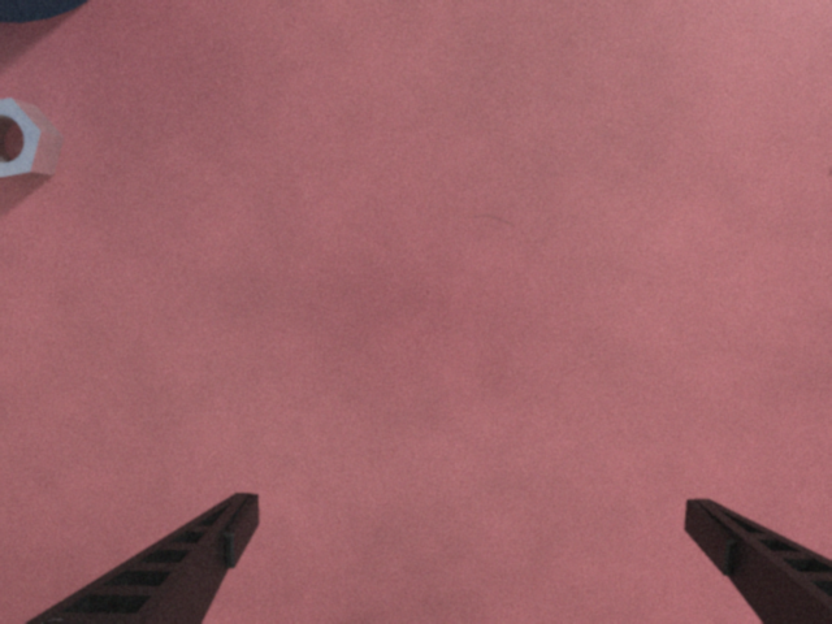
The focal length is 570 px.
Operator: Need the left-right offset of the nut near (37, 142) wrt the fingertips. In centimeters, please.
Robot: 11.2 centimeters left
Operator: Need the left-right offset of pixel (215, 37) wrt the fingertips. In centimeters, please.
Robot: 6.7 centimeters left
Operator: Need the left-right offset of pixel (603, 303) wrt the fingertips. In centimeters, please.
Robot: 4.2 centimeters right
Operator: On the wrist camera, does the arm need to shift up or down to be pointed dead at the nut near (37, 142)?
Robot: up
